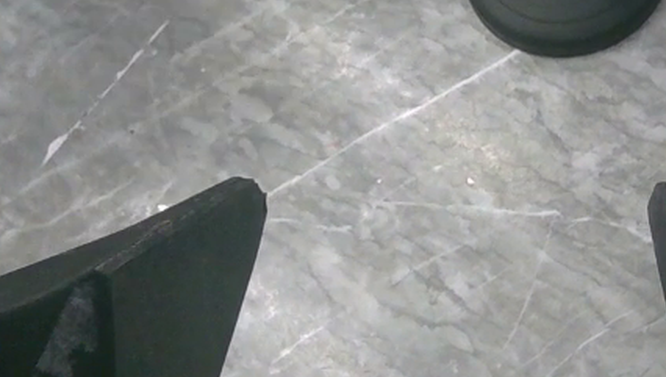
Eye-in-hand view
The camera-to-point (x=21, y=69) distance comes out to 0.464 m.
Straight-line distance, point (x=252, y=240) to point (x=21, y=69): 0.363 m.
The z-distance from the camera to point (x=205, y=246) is 0.131 m.
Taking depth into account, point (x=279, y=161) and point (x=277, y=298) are 0.071 m apart.
